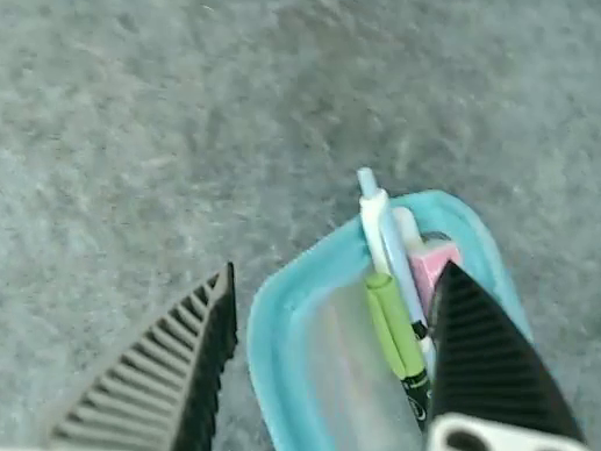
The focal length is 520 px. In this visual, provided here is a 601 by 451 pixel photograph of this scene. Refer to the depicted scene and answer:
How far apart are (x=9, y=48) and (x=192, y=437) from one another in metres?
0.18

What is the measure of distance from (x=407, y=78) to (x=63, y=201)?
0.475ft

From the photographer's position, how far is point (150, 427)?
0.271 ft

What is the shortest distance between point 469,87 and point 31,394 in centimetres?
21.7

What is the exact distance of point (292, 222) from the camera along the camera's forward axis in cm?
21.3

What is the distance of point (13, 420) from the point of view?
218 mm

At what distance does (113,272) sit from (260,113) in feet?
0.29

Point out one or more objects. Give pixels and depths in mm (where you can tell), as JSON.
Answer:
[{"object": "green marker", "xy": [396, 329], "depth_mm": 147}, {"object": "pink eraser", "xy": [433, 266]}]

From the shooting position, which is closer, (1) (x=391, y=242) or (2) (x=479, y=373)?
(2) (x=479, y=373)

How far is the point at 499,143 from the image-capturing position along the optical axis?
214 mm

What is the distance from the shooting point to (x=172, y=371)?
9.5 cm

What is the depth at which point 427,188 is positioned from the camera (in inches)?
8.45

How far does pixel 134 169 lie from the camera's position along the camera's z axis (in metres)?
0.21

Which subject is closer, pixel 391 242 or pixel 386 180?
pixel 391 242

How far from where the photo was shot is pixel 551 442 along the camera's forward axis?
0.251 feet

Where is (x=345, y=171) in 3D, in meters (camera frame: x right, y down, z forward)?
(0.018, -0.022, 0.212)

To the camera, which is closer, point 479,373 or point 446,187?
point 479,373

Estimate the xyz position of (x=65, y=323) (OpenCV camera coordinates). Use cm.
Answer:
(-9.5, 4.0, 21.3)
